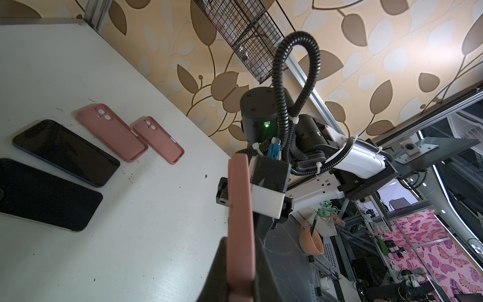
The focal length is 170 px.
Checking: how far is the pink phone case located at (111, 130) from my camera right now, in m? 0.414 m
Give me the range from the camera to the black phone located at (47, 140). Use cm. 31.1 cm
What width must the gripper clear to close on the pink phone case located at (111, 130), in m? 0.075 m
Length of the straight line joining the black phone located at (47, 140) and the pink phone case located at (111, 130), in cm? 11.3 cm
